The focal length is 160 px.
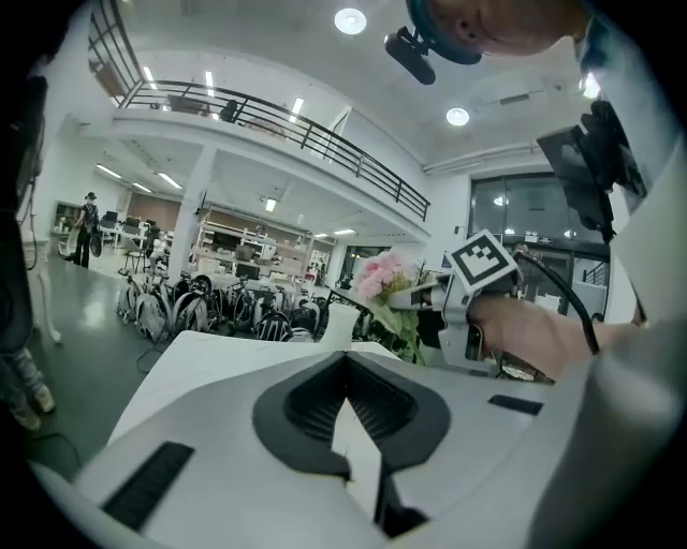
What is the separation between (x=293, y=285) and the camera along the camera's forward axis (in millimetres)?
3159

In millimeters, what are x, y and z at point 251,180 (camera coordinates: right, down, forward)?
(-2034, -2073, 3031)

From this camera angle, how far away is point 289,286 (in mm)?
2962

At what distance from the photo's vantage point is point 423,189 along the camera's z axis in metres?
4.258

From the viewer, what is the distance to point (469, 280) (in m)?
0.148

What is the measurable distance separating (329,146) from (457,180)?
3.538m

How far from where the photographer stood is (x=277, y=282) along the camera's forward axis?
3.082 m

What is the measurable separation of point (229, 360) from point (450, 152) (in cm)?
584.3

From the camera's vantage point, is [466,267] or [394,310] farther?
[394,310]

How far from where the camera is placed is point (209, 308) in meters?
1.474

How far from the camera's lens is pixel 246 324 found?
1.646 meters

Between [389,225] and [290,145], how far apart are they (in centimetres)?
283.2

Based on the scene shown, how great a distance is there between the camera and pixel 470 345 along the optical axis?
0.480 feet

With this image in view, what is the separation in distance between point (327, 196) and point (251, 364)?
3.334m

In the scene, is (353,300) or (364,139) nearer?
(353,300)

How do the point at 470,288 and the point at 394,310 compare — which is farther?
the point at 394,310

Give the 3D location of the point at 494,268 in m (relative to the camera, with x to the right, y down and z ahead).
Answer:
(0.159, -0.006, 0.135)
